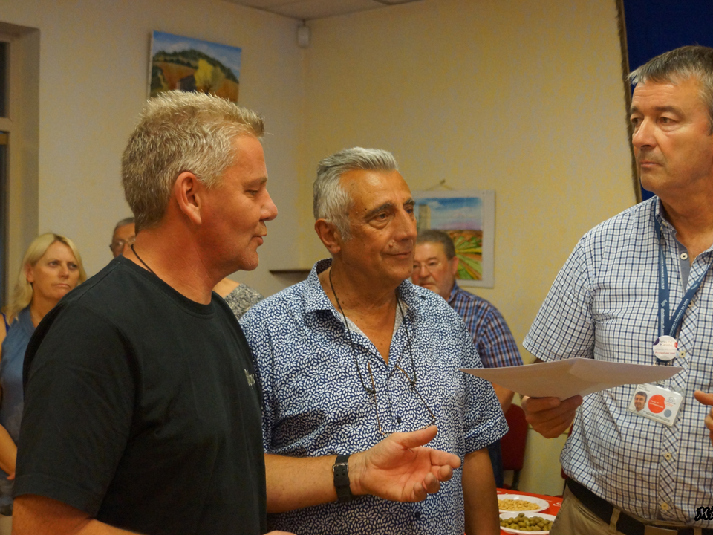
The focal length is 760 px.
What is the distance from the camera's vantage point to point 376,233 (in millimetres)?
1882

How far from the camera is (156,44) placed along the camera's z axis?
189 inches

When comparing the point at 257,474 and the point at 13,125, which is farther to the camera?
the point at 13,125

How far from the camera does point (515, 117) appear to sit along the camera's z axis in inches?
186

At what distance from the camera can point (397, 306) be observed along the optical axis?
2017 mm

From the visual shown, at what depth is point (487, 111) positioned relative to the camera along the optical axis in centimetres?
485

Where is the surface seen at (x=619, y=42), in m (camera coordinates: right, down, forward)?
(1.50, -1.28, 4.24)

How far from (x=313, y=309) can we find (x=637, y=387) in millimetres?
786

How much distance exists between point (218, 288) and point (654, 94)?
2155mm

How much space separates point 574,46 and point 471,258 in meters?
1.45

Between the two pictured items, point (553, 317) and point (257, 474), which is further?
point (553, 317)

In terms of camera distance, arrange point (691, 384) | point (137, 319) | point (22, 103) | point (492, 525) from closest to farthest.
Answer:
point (137, 319), point (691, 384), point (492, 525), point (22, 103)

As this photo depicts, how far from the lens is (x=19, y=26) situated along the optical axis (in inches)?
169

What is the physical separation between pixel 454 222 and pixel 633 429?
334cm

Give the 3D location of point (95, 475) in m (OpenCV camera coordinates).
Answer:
(-0.38, 0.30, 1.11)

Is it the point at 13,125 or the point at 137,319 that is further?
the point at 13,125

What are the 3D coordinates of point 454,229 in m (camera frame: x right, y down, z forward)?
(0.65, -0.25, 5.00)

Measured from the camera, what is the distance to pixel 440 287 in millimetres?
4272

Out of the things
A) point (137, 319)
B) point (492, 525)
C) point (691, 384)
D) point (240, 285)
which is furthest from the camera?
point (240, 285)

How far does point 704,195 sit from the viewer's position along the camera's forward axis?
1.75 meters

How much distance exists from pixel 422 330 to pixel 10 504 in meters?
2.47

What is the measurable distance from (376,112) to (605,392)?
3.85 meters

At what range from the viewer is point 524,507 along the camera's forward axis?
268 centimetres
